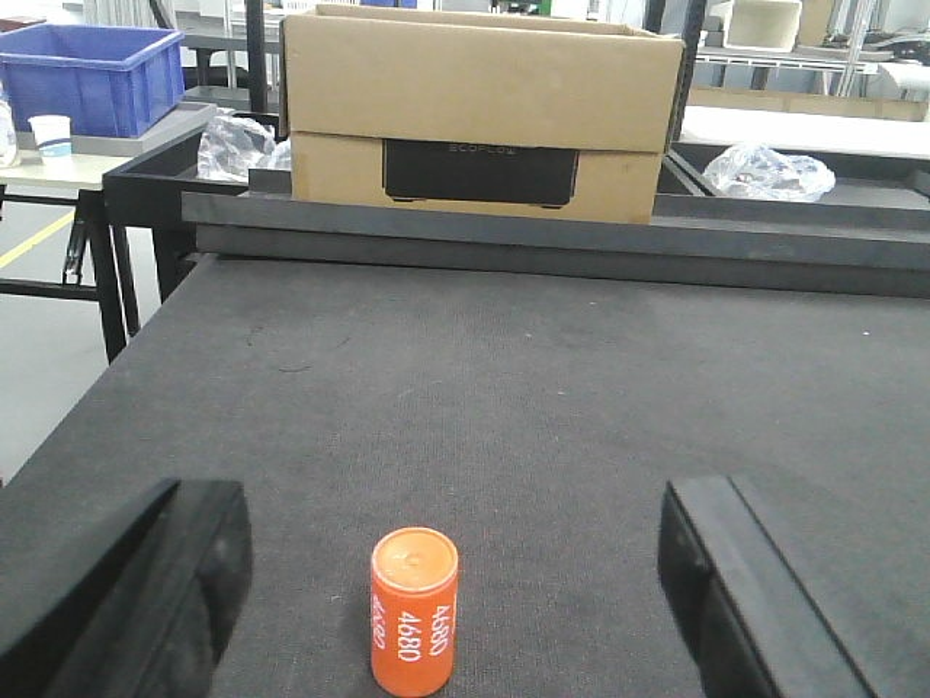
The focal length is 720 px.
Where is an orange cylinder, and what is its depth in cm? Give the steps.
Pixel: (416, 610)
Edges: (371, 612), (457, 612)
Span in the image = 457 − 371 = 86 px
True span ≈ 4.4 cm
Depth = focal length × true span / span in the image = 720 × 4.4 / 86 = 36.8 cm
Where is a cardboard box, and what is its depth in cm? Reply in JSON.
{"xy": [480, 109], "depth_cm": 84.1}
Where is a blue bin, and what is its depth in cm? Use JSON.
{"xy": [87, 71], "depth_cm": 133.2}
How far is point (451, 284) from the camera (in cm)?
87.6
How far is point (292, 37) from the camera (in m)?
0.804
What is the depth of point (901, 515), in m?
0.548
